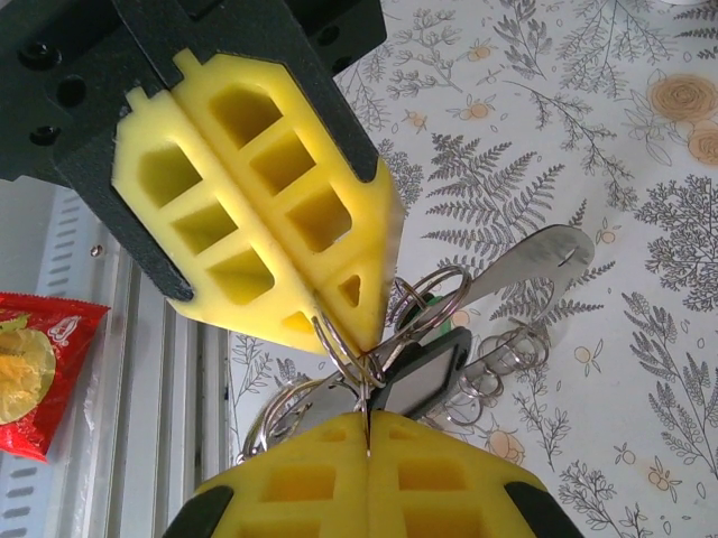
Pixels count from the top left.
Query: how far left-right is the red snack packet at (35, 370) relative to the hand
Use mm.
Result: 202 left
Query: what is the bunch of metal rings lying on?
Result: the patterned cloth or paper
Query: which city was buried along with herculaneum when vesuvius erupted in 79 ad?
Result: pompeii
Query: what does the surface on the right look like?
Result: It's a white surface printed with black ferns and leafy sprigs, plus some peach-coloured flowers.
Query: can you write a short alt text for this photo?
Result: Two pairs of yellow gripper fingers meet at a bunch of metal rings over a leafy-patterned surface.
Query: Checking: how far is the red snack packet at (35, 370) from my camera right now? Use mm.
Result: 268
